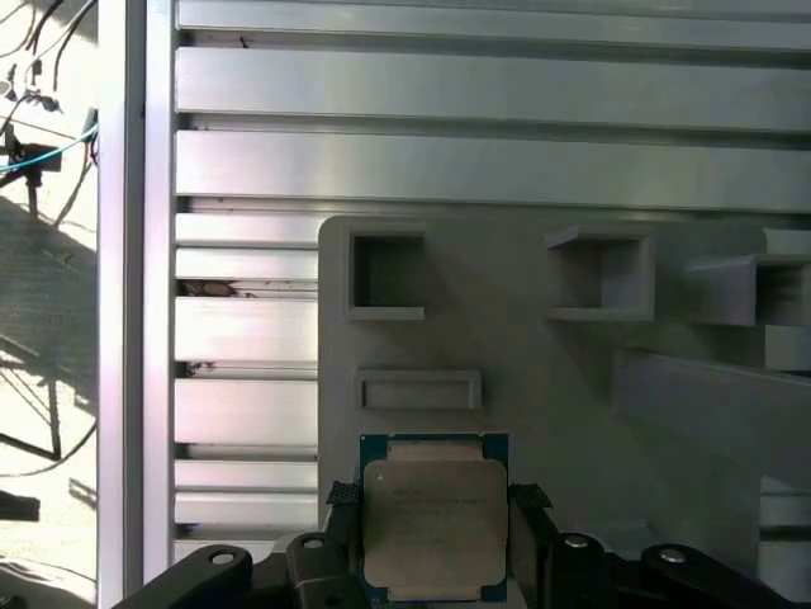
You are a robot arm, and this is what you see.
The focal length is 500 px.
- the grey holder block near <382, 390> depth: 0.23 metres
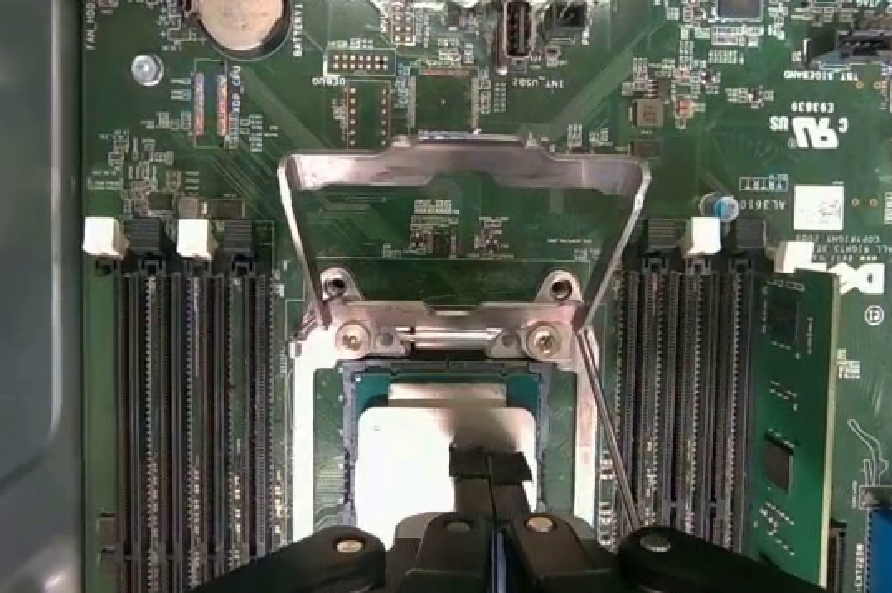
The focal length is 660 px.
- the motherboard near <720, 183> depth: 0.17 metres
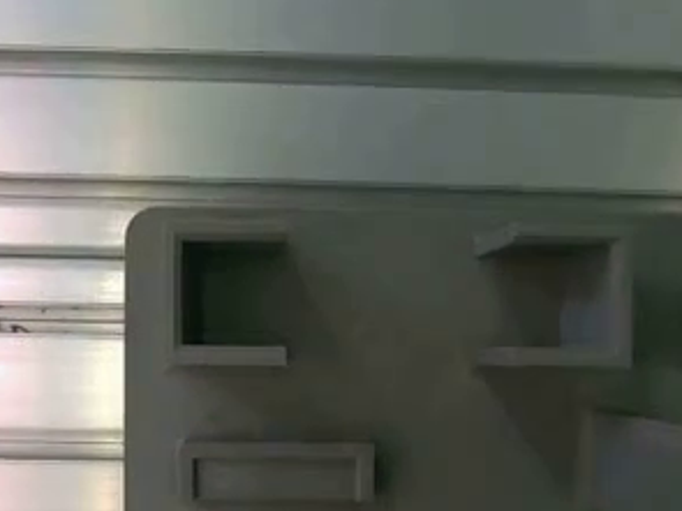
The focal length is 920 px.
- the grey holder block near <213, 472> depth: 0.27 metres
